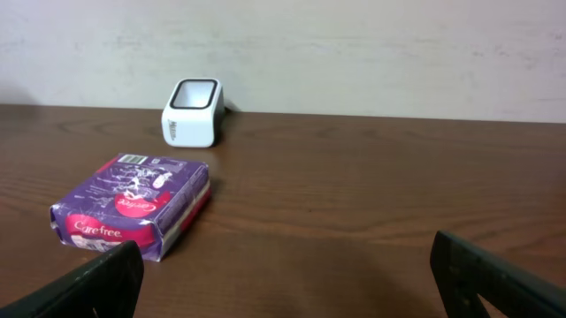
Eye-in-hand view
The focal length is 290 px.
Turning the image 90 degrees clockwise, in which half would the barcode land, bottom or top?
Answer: Top.
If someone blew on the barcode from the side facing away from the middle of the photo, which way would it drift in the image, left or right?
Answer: Right.
